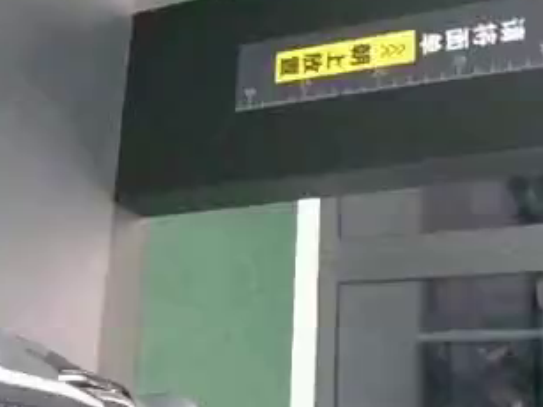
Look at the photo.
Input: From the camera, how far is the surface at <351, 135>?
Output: Looks like 475 mm.
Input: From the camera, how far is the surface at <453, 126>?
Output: Looks like 451 mm.
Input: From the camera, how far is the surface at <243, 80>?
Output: Looks like 519 mm.
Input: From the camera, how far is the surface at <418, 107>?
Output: Looks like 465 mm.
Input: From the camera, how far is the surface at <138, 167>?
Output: Looks like 532 mm.
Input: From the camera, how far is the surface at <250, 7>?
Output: Looks like 537 mm.
